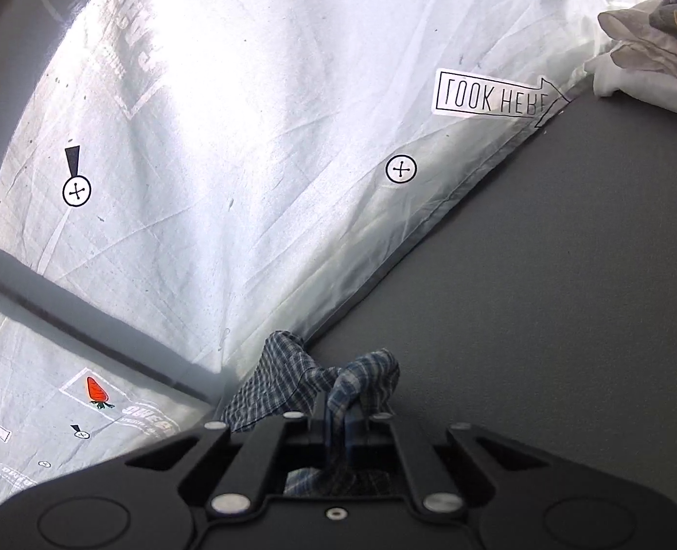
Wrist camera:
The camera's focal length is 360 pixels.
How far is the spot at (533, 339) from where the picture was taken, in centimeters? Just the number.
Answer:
20.3
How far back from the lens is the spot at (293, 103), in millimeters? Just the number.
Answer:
268
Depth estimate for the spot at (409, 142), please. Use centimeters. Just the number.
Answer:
32.1
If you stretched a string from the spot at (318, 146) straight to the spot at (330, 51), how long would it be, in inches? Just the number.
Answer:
3.3
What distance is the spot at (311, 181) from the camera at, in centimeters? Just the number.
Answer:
31.6
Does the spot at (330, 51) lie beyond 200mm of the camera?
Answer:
yes
